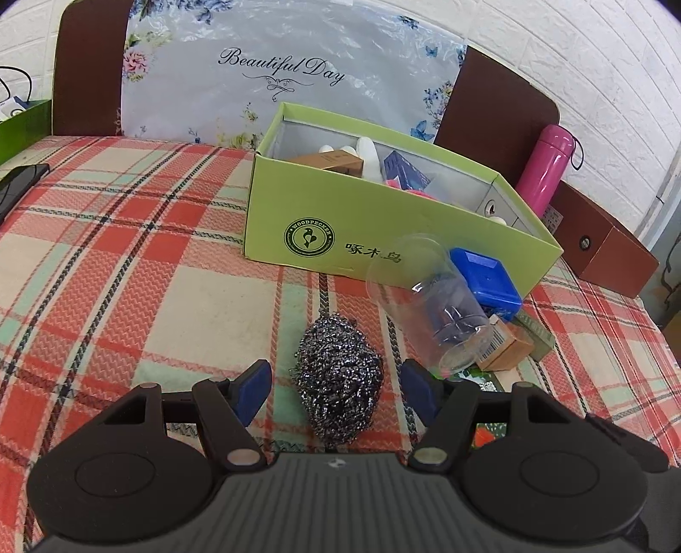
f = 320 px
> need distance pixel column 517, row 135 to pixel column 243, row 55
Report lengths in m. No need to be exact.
I'd say 0.43 m.
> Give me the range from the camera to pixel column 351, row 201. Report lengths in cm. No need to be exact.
21 cm.
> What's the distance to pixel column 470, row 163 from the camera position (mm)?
About 340 mm from the camera.
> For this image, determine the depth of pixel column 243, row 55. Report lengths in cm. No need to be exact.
It's about 33 cm away.
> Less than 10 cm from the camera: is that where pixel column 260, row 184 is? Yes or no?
No.
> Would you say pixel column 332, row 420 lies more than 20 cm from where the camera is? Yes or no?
No.
